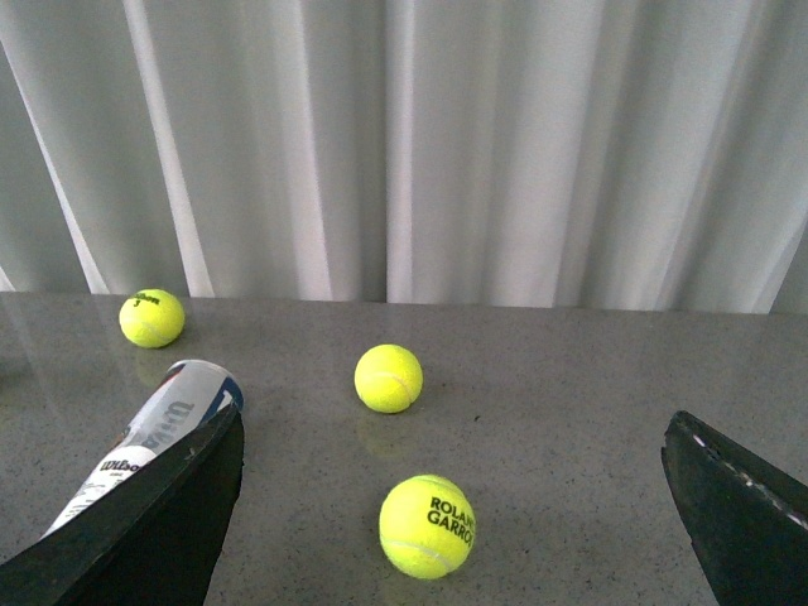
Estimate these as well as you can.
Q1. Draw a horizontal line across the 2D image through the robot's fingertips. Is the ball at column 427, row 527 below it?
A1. yes

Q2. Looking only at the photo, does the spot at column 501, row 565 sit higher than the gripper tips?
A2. no

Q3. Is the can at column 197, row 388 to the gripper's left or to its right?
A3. left

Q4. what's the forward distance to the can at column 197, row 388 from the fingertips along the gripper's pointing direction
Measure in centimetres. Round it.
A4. 25 cm

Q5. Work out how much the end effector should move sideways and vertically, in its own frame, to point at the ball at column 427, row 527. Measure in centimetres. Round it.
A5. right 1 cm; down 22 cm

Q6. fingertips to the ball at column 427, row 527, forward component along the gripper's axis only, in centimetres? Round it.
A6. 14 cm

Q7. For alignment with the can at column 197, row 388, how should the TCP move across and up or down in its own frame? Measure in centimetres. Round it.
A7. left 18 cm; down 20 cm

